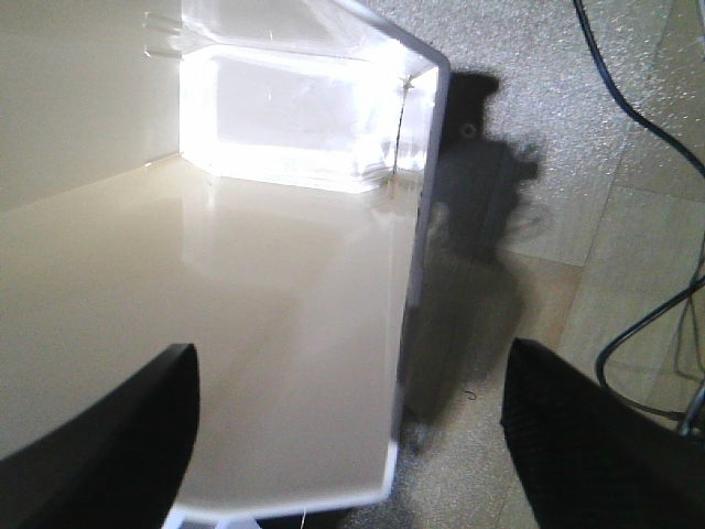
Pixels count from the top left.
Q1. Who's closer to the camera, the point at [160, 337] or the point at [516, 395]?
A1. the point at [516, 395]

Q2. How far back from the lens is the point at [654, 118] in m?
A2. 0.628m

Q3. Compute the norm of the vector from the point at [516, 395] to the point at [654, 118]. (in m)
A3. 0.625m

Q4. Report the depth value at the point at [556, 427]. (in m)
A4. 0.096m

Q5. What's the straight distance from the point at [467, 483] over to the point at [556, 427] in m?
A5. 0.767m

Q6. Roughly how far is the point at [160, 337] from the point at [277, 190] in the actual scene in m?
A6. 0.335m

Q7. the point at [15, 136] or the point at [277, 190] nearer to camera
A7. the point at [15, 136]

